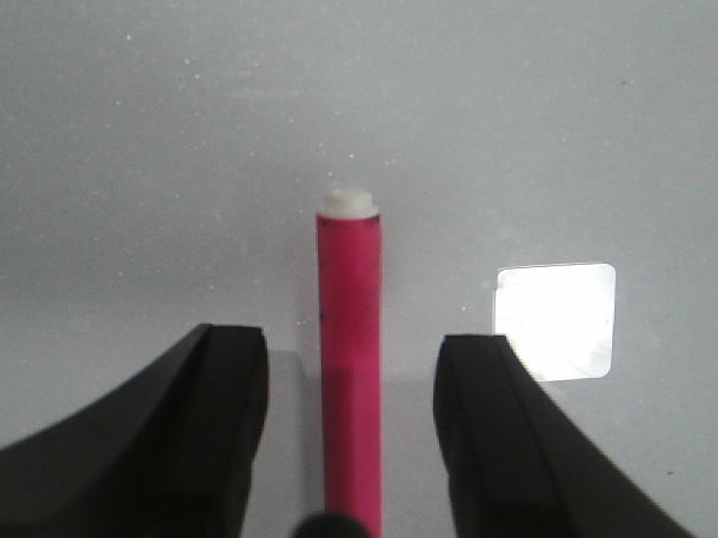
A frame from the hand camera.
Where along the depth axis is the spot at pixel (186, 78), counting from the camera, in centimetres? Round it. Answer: 14 cm
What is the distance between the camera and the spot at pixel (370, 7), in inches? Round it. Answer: 5 in
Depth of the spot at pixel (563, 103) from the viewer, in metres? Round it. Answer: 0.15 m
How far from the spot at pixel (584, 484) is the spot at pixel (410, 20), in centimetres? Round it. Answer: 11 cm
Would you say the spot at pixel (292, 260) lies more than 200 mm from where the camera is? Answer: no
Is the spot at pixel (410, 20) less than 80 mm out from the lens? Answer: no
